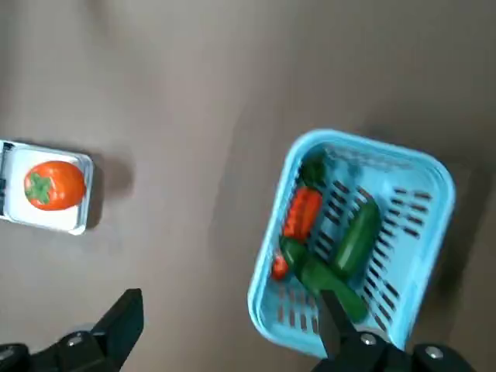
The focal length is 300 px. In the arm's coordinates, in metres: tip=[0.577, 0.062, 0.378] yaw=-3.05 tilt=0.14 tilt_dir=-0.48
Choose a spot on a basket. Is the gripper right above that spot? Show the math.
Basket: pixel (411, 185)
Where the gripper would land: (270, 209)
Error right in the image ≈ 0.205 m
Error up in the image ≈ 0.044 m
Image right, in the arm's axes = (cos(yaw), sin(yaw)) = (cos(-3.05), sin(-3.05)) = (-0.996, -0.091)
Image up, in the arm's axes = (-sin(yaw), cos(yaw)) = (0.091, -0.996)
Move = error right · image right + error up · image up = 0.205 · (-0.996, -0.091) + 0.044 · (0.091, -0.996) = (-0.200, -0.062) m
New position = tip + move = (0.577, 0.062) + (-0.200, -0.062) = (0.377, 0.000) m
Distance to move = √((-0.200)² + (-0.062)²) = 0.209 m
Lined up (within 0.02 m)? 0.209 ≥ 0.02, so no
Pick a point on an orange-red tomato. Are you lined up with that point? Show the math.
Orange-red tomato: pixel (54, 184)
Where the gripper would land: (270, 209)
Error right in the image ≈ -0.330 m
Error up in the image ≈ 0.049 m
Image right, in the arm's axes = (cos(yaw), sin(yaw)) = (cos(-3.05), sin(-3.05)) = (-0.996, -0.091)
Image up, in the arm's axes = (-sin(yaw), cos(yaw)) = (0.091, -0.996)
Move = error right · image right + error up · image up = -0.330 · (-0.996, -0.091) + 0.049 · (0.091, -0.996) = (0.333, -0.019) m
New position = tip + move = (0.577, 0.062) + (0.333, -0.019) = (0.910, 0.043) m
Distance to move = √(0.333² + (-0.019)²) = 0.334 m
Lined up (within 0.02 m)? 0.334 ≥ 0.02, so no
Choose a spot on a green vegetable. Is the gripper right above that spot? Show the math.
Green vegetable: pixel (357, 243)
Where the gripper would land: (270, 209)
Error right in the image ≈ 0.139 m
Error up in the image ≈ -0.048 m
Image right, in the arm's axes = (cos(yaw), sin(yaw)) = (cos(-3.05), sin(-3.05)) = (-0.996, -0.091)
Image up, in the arm's axes = (-sin(yaw), cos(yaw)) = (0.091, -0.996)
Move = error right · image right + error up · image up = 0.139 · (-0.996, -0.091) + (-0.048) · (0.091, -0.996) = (-0.143, 0.035) m
New position = tip + move = (0.577, 0.062) + (-0.143, 0.035) = (0.434, 0.097) m
Distance to move = √((-0.143)² + 0.035²) = 0.147 m
Lined up (within 0.02 m)? 0.147 ≥ 0.02, so no
